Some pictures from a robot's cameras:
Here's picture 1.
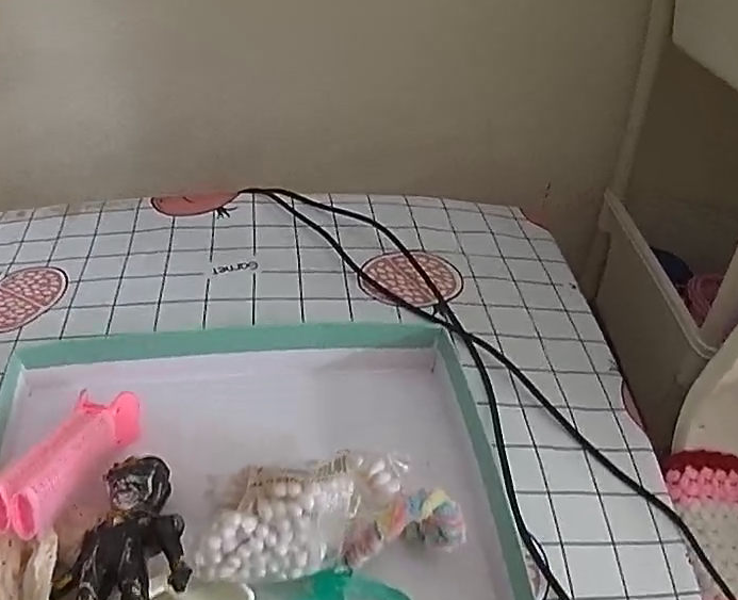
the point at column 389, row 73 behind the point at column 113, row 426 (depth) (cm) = 24.6
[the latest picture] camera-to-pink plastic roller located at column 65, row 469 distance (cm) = 22.8
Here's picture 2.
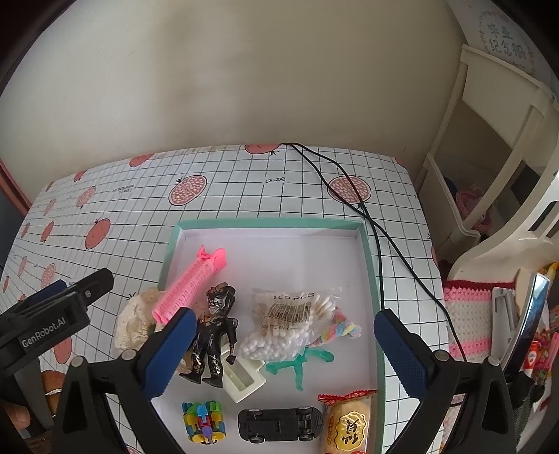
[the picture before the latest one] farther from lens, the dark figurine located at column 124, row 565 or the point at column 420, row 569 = point at column 420, row 569
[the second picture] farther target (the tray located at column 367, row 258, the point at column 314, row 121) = point at column 314, row 121
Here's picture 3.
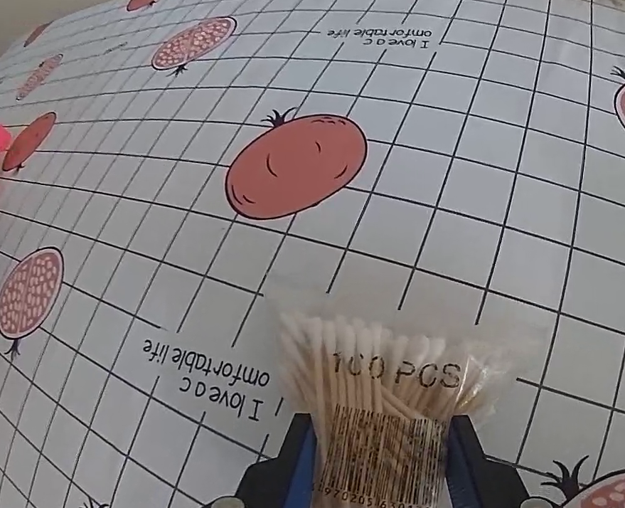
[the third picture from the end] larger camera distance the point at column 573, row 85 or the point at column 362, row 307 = point at column 573, row 85
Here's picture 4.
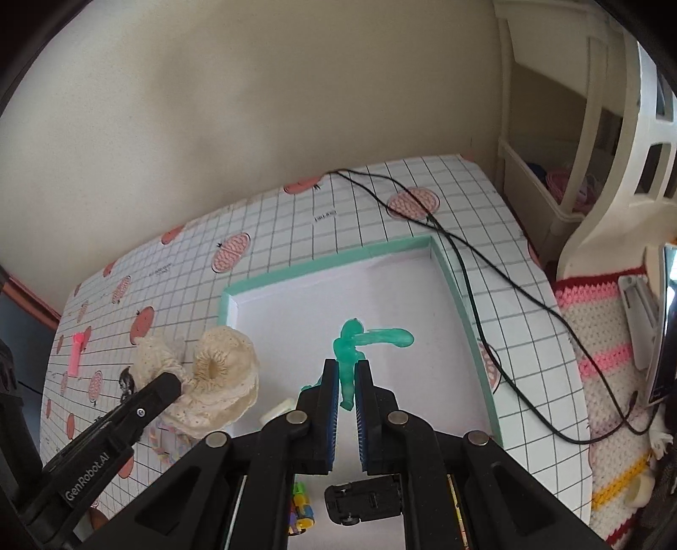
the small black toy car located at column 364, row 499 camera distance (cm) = 14.2
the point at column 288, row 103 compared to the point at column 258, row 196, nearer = point at column 288, row 103
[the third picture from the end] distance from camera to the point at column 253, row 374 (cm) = 16.5
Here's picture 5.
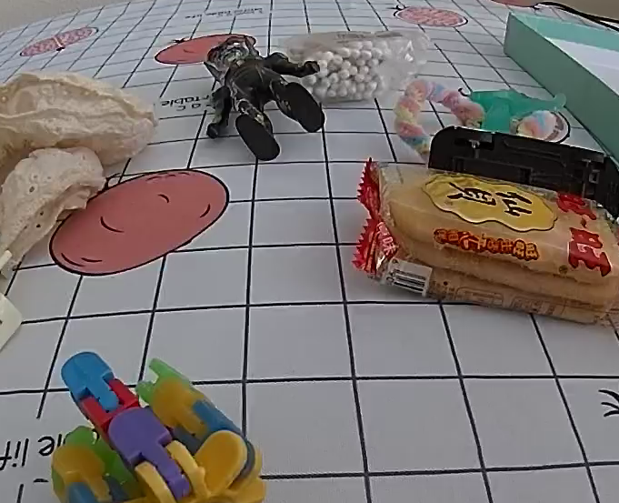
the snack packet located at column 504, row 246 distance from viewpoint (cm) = 15.6
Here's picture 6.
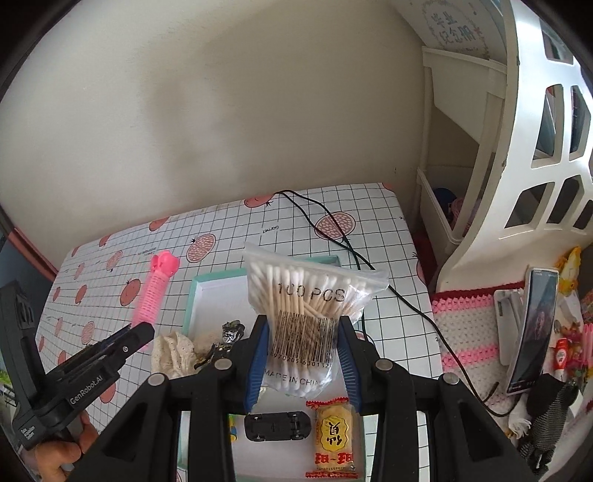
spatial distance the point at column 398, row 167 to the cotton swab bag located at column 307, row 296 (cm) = 45.3
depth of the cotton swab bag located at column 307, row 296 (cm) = 12.5
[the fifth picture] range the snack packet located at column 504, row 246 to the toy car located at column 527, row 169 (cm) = 5.1
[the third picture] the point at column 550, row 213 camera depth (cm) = 16.2
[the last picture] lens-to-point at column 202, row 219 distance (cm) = 47.3
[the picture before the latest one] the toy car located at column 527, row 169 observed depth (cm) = 19.2
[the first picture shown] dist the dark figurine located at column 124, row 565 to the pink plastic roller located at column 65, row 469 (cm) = 5.0
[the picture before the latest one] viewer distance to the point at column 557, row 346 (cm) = 15.6
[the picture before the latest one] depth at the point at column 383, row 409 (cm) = 13.8
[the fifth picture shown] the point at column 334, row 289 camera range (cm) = 17.4
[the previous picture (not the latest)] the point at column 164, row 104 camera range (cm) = 30.1
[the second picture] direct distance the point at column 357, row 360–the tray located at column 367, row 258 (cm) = 11.1
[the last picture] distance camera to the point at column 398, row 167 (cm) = 44.9
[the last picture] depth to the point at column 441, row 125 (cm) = 32.3
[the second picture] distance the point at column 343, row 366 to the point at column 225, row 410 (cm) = 12.9
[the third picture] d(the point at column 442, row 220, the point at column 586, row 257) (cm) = 6.2
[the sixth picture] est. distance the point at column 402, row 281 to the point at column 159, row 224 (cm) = 56.4
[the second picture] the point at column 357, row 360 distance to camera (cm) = 18.9
